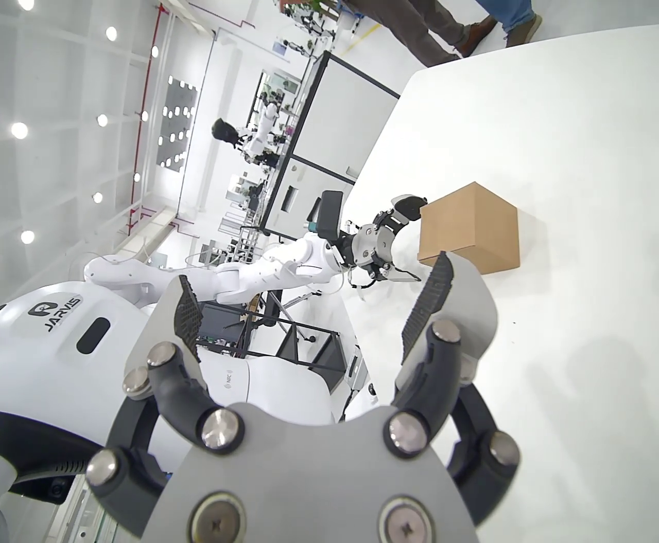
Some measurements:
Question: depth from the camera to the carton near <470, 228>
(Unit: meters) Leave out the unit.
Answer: 0.265

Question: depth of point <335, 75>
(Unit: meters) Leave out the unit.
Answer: 0.847

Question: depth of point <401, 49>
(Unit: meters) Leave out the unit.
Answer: 2.295

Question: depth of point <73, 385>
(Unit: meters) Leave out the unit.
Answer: 0.304

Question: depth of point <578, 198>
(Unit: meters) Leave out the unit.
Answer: 0.239

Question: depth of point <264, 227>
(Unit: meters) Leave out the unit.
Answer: 1.192

